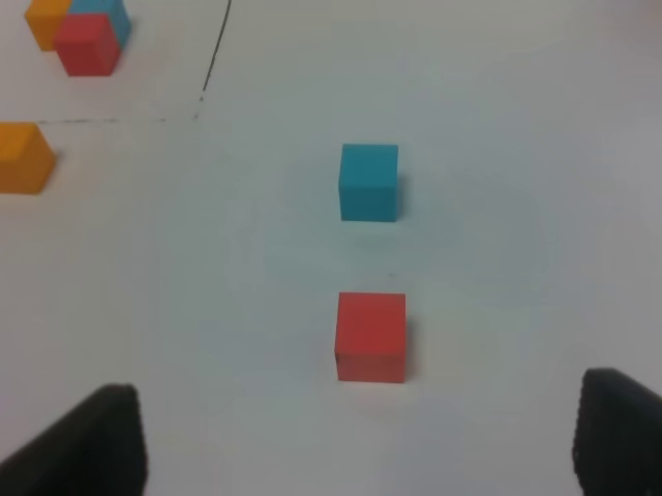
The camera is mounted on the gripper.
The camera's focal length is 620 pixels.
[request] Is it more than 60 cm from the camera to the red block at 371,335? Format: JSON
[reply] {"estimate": false}
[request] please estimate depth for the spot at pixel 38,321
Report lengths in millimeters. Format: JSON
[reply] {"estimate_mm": 418}
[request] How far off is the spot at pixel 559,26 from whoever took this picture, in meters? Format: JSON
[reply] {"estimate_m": 0.600}
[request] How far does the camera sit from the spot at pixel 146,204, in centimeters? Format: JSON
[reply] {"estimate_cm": 48.0}
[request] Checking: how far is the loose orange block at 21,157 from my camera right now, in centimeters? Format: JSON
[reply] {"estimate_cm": 47.2}
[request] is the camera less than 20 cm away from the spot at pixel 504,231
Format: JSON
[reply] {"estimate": false}
